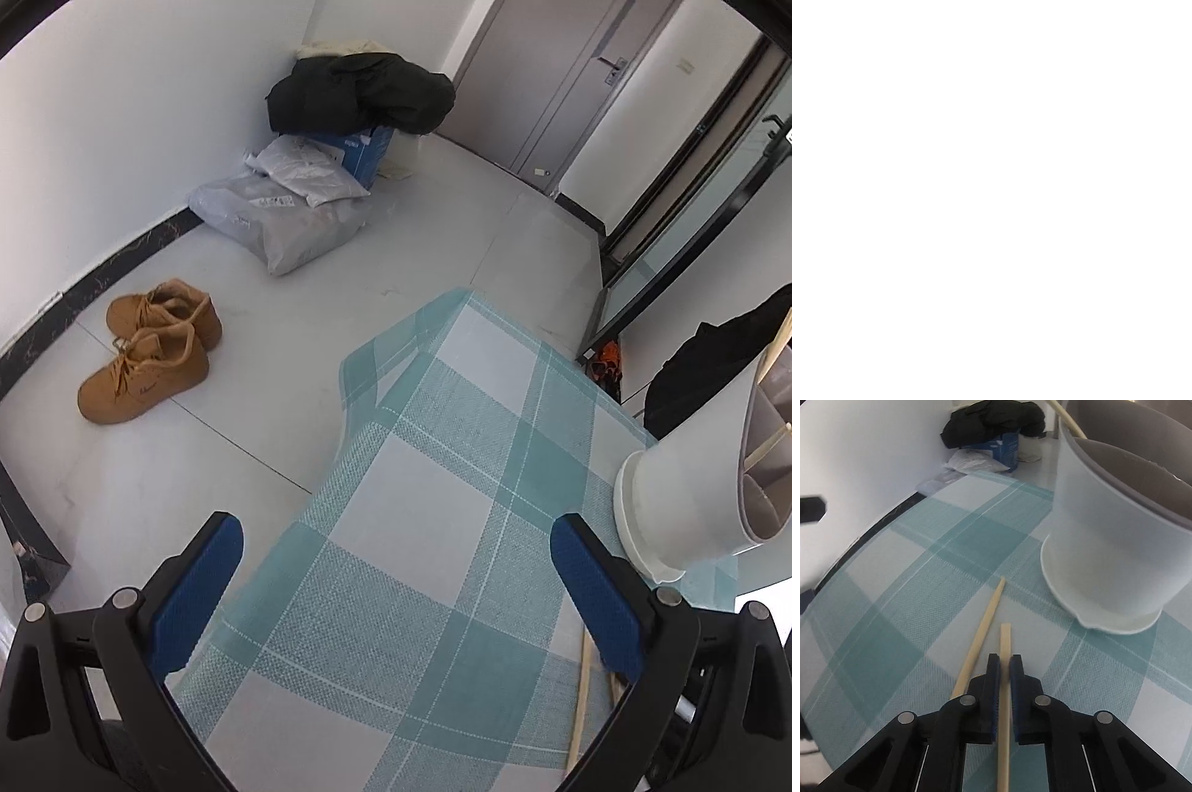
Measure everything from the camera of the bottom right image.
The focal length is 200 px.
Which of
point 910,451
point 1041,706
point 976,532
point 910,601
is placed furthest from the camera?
point 910,451

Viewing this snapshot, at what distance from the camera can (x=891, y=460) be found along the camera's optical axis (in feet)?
2.221

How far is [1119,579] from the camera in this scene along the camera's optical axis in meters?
0.087

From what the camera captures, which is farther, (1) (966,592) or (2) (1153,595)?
(1) (966,592)

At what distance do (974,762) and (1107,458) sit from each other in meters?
0.174

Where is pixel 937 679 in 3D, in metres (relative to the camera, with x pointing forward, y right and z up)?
(0.120, -0.039, -0.054)

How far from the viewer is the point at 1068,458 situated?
0.068 metres

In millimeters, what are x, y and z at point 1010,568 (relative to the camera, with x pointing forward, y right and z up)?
(165, 12, 22)

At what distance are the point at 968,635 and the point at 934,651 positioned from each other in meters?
0.027

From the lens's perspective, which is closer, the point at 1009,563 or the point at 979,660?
the point at 979,660

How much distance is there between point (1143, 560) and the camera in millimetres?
69

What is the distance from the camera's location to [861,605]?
5.99 inches

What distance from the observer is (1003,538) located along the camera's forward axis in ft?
0.604

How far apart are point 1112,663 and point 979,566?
0.129 metres

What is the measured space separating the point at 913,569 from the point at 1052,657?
0.449 ft

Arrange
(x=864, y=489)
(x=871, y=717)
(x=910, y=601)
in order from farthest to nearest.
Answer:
(x=864, y=489), (x=910, y=601), (x=871, y=717)

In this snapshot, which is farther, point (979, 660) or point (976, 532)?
point (976, 532)

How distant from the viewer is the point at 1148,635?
12.5 centimetres

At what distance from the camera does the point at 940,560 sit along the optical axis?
0.567ft

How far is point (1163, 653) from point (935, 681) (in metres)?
0.176

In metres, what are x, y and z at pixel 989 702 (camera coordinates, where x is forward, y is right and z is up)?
(0.075, -0.003, -0.044)

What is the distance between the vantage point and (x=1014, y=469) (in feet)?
3.622

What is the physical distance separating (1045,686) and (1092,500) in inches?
4.20
